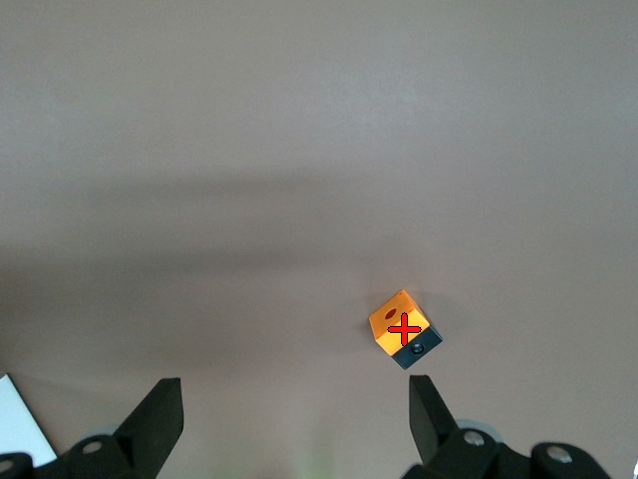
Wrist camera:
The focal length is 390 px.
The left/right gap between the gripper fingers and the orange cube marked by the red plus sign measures 129 mm to the right.
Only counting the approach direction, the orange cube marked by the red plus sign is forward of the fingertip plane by 359 mm.
